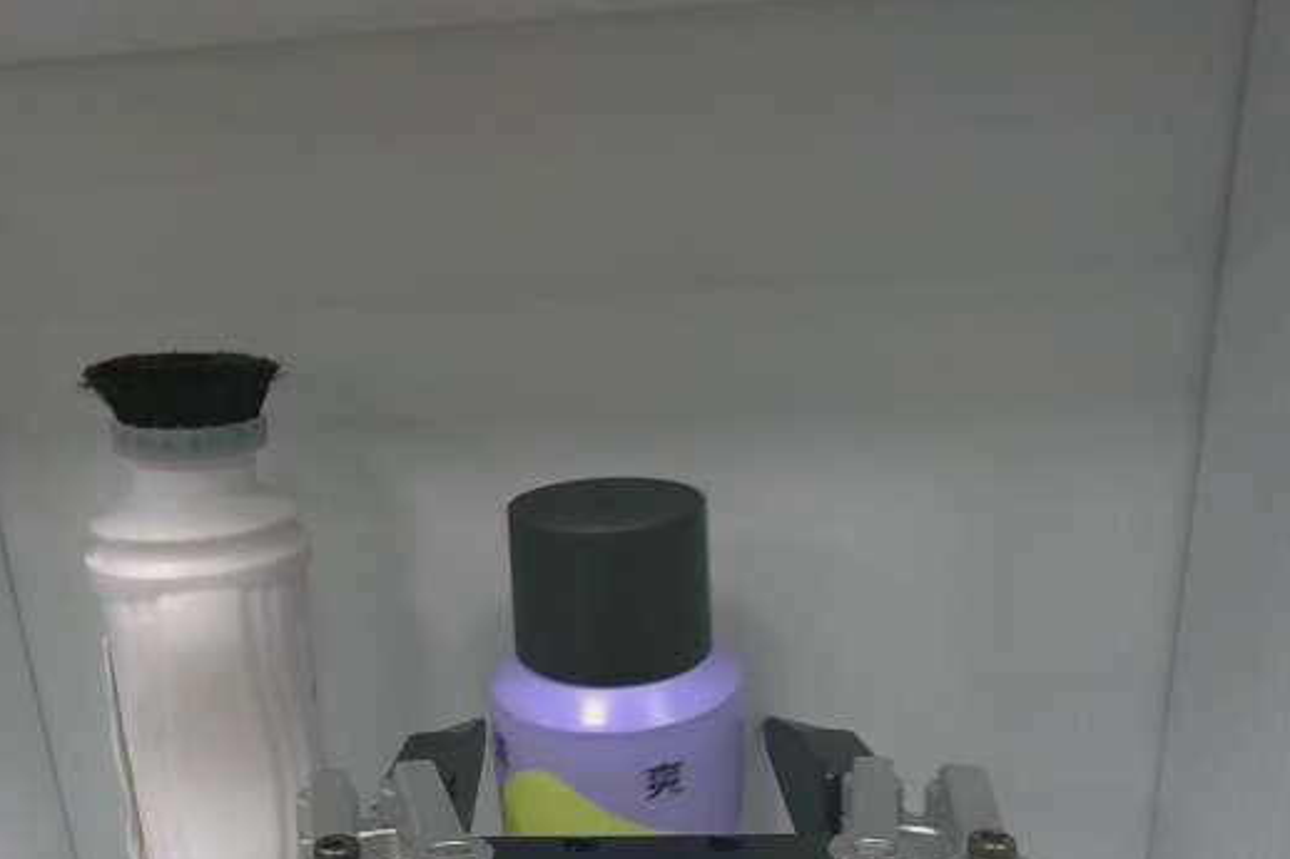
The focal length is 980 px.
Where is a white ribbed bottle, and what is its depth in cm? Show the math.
Position in the image: (202, 738)
Edge pixels: (118, 741), (314, 709)
Size in the image = sqrt((314 - 118)^2 + (741 - 709)^2) = 199 px
Actual size: about 3.7 cm
Distance = focal length * actual size / size in the image = 980 * 3.7 / 199 = 18.2 cm
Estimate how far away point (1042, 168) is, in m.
0.200
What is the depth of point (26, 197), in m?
0.222
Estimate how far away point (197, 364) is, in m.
0.172
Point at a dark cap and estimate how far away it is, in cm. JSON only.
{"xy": [618, 661], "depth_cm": 16.7}
